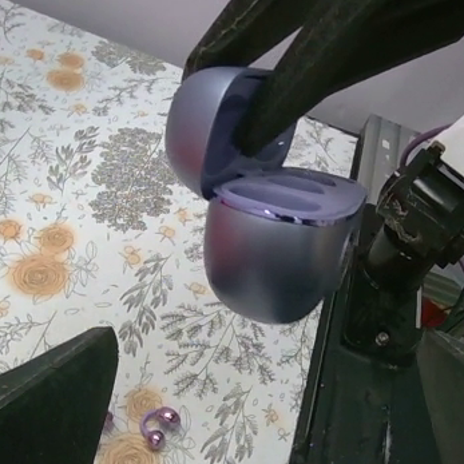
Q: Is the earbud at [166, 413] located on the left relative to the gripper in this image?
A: Yes.
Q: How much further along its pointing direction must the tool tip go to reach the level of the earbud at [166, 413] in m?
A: 0.080 m.
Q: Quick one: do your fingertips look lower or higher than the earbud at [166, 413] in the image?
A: Higher.
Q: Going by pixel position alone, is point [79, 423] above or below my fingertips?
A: Below.
